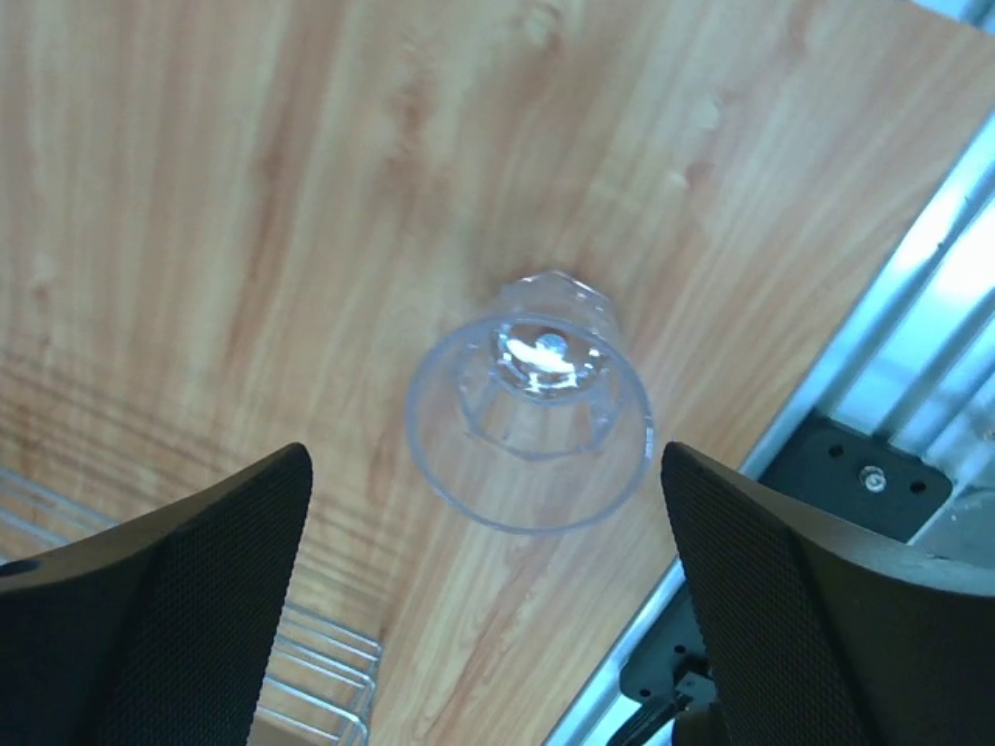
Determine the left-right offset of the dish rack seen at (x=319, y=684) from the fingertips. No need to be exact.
12 centimeters left
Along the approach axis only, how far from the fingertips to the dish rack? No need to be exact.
2 centimeters
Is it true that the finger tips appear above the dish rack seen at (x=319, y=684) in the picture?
yes
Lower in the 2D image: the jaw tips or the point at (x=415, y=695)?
the point at (x=415, y=695)
